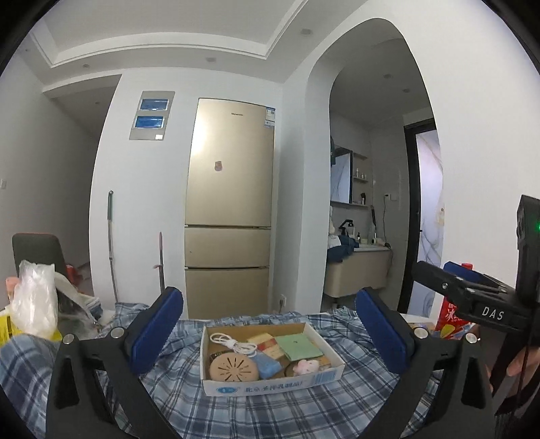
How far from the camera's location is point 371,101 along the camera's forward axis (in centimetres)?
170.7

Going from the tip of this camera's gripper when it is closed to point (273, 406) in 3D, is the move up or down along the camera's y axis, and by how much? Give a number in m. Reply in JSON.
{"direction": "down", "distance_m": 0.237}

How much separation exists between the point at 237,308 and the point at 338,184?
64.70 inches

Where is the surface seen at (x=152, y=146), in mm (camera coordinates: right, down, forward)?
(-979, -682, 1432)

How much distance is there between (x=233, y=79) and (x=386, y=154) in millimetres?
1875

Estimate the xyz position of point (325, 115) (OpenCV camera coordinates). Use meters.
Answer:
(0.454, -0.926, 1.487)

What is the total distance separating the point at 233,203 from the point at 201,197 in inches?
7.35

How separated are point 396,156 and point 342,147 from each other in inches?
25.59

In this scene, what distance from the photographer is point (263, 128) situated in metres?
1.24

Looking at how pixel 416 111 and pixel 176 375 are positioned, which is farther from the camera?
pixel 416 111

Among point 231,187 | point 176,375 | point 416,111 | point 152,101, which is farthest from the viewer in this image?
point 416,111

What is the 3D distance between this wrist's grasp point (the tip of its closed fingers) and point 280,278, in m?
1.66

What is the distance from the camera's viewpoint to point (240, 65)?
1.52 metres

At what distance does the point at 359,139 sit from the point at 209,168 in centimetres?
189.2

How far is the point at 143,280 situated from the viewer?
145.0 centimetres

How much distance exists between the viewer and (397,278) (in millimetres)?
1869

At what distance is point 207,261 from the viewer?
1164 mm

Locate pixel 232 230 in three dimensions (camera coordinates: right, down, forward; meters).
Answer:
(-0.223, 0.015, 1.207)

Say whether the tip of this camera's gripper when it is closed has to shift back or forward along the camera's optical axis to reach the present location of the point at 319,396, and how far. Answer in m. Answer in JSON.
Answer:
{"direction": "forward", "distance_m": 0.118}

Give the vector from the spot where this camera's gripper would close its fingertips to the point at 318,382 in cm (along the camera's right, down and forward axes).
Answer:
(8.2, 22.7, 14.4)

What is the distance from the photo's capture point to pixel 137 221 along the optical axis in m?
1.43

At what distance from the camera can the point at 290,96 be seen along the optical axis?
165.2 cm

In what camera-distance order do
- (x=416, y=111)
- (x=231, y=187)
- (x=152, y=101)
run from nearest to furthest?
(x=231, y=187) → (x=152, y=101) → (x=416, y=111)

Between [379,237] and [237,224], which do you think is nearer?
[237,224]

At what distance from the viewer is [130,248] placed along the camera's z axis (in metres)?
1.41

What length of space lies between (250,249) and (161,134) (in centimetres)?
123.4

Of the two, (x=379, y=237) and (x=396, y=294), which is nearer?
(x=396, y=294)
